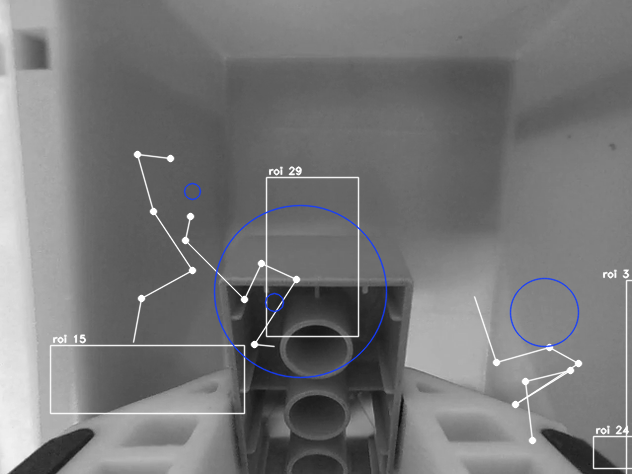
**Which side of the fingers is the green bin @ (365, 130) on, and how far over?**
Right: 1.7 cm

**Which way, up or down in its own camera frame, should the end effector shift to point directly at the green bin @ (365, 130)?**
Up

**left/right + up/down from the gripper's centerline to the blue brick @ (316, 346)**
Left: 0.1 cm / up: 1.9 cm

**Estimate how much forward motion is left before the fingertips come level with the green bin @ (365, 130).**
Approximately 6.9 cm

